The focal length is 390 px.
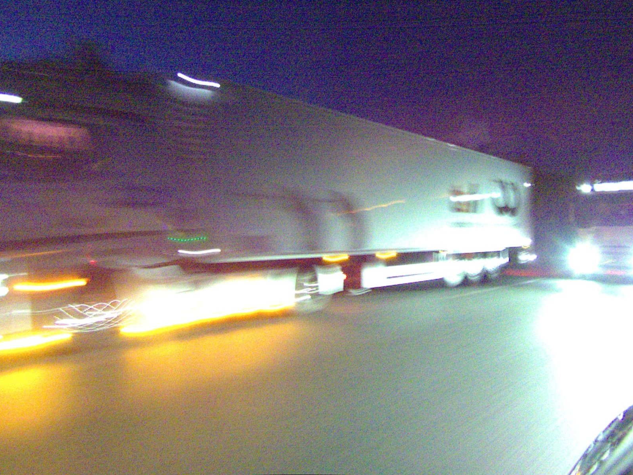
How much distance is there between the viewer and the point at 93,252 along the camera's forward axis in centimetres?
510

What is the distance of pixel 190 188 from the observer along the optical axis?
6.02 m

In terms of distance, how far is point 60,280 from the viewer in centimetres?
486

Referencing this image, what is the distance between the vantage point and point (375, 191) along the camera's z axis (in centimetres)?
889

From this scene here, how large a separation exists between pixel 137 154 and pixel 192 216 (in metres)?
1.17

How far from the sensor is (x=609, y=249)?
44.9ft

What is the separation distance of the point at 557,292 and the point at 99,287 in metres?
10.7

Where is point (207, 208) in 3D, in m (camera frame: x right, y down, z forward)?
(-1.75, -0.44, 6.19)

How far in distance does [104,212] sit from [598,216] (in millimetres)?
15419

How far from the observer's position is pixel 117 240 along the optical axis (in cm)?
530

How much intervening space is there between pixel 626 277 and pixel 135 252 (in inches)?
651

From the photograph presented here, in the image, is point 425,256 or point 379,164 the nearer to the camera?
point 379,164

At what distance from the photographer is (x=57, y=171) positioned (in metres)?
4.84

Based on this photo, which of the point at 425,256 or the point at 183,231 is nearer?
the point at 183,231

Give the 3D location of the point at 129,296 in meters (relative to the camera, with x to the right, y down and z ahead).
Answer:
(-2.59, 0.79, 5.35)

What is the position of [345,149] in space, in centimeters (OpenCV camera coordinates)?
(59, -175, 816)

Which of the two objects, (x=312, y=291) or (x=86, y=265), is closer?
(x=86, y=265)

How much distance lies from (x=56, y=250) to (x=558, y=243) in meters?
40.3

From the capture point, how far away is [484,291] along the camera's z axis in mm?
10670

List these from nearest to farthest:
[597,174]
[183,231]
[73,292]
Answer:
[73,292]
[183,231]
[597,174]

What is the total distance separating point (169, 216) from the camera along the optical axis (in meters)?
5.78

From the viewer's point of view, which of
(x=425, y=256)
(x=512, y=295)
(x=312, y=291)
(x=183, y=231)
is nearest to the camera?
(x=183, y=231)

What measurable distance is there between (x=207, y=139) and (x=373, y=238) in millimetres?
4280
